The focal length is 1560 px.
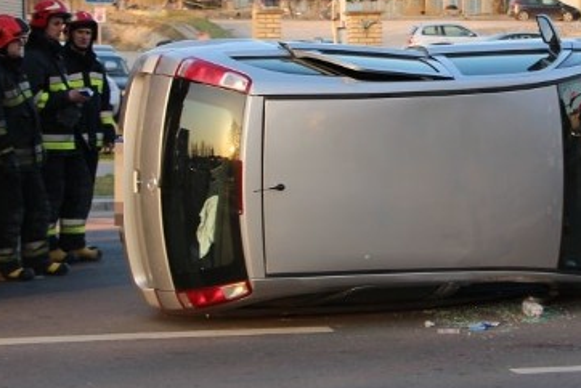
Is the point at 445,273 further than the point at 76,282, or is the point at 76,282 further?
the point at 76,282

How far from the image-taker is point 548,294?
35.6 feet

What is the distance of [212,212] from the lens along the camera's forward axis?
374 inches

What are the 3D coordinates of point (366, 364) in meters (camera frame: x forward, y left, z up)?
(8.90, -0.43, -0.97)

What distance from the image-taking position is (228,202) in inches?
370

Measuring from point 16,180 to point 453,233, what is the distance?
389cm

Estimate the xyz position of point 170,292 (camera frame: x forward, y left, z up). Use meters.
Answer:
(9.86, 0.74, -0.61)

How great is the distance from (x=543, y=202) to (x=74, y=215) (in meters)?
4.99

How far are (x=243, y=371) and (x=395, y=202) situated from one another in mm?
1447

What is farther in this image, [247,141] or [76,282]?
[76,282]

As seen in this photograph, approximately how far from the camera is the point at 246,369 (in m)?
8.83

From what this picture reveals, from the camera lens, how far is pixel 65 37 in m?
13.3

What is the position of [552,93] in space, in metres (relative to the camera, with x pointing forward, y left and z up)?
(9.82, -1.66, 0.63)

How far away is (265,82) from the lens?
927 cm

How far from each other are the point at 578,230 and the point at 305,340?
1.97 m

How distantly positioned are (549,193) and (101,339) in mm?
2940

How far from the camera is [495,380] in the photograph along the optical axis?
840cm

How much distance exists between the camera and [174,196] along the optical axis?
9555mm

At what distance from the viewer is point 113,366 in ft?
29.7

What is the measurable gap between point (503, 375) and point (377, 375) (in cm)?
68

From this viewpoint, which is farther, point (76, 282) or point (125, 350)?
point (76, 282)
